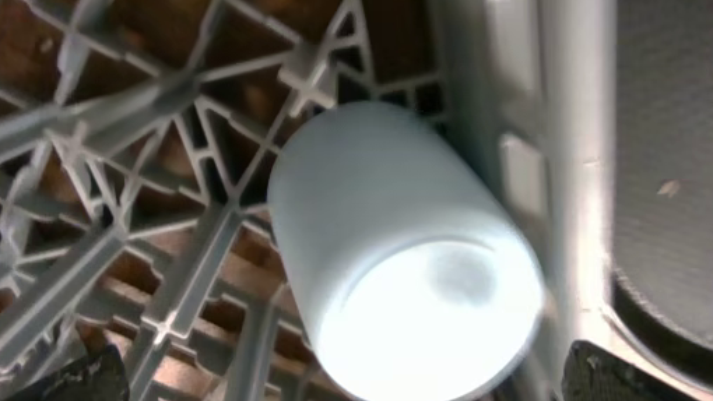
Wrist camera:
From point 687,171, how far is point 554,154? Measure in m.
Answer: The distance of point 687,171 from point 554,154 is about 0.146 m.
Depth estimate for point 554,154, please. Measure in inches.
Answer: The camera sees point 554,154 at a depth of 3.9 in.
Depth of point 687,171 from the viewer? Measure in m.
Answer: The camera is separated from point 687,171 by 0.201 m.
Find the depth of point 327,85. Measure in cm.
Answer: Looking through the camera, point 327,85 is about 17.2 cm away.
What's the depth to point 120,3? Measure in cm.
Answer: Point 120,3 has a depth from the camera of 16.6 cm.
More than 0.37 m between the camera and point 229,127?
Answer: No
